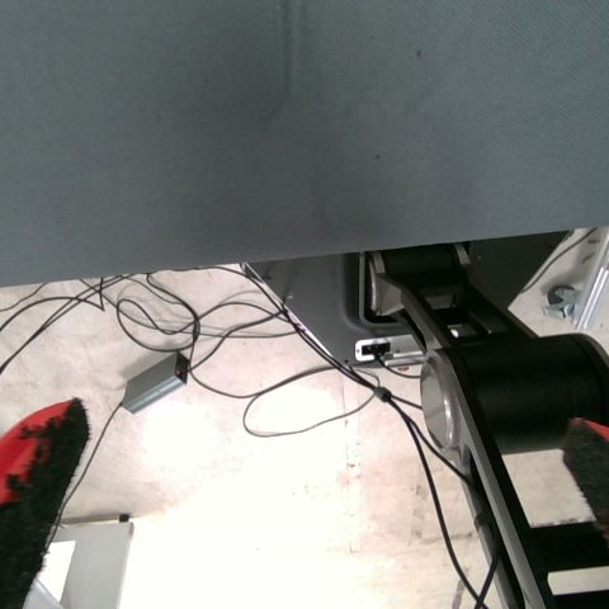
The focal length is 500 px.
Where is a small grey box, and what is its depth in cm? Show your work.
Pixel: (163, 377)
Edge pixels: (122, 400), (188, 364)
Size in pixels = √((188 - 122)² + (400 - 364)²) = 75 px
True size ≈ 22.5 cm
Distance from the camera = focal length · true size / size in pixels = 500 · 22.5 / 75 = 150.0 cm
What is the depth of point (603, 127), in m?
0.19
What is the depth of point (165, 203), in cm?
19.7
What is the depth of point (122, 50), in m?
0.16
